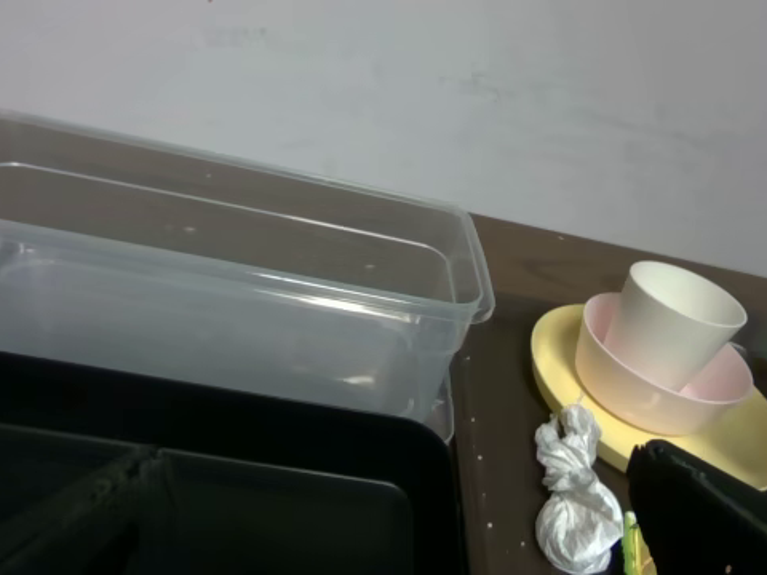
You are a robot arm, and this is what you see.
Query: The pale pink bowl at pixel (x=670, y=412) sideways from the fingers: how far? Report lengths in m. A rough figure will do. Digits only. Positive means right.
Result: 0.18
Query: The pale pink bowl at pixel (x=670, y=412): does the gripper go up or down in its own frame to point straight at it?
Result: down
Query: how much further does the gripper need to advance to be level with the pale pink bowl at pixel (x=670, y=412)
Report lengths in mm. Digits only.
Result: 196
